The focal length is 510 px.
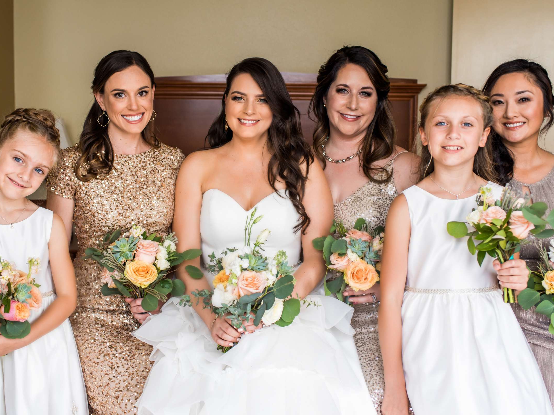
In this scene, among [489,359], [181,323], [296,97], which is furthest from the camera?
[296,97]

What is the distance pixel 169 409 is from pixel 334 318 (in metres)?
0.82

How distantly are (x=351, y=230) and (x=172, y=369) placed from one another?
1067mm

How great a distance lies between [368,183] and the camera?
2.93m

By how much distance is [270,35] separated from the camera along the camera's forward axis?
4918mm

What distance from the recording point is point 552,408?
2273 millimetres

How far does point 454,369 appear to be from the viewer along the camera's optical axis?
2001 mm

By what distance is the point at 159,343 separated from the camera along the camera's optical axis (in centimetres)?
222

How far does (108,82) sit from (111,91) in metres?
0.06

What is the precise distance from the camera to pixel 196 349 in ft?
7.10

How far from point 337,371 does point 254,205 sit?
1.02 meters

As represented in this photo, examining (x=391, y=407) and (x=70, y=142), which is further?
(x=70, y=142)

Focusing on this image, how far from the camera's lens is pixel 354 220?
286cm

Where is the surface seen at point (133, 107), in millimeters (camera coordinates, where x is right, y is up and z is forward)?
(-777, 545, 2755)

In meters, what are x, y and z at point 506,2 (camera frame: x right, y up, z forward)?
(2.08, 1.85, 4.56)

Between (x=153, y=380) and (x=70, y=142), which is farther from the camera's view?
(x=70, y=142)

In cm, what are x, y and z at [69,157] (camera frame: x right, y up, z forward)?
(-115, 28, 281)

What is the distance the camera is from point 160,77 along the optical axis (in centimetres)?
465

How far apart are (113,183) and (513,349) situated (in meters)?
2.13

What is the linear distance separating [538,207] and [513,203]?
9cm

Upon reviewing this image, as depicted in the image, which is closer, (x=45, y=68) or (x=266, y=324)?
(x=266, y=324)

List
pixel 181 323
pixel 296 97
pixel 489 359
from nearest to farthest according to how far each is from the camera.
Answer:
1. pixel 489 359
2. pixel 181 323
3. pixel 296 97

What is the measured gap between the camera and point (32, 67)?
4938 millimetres
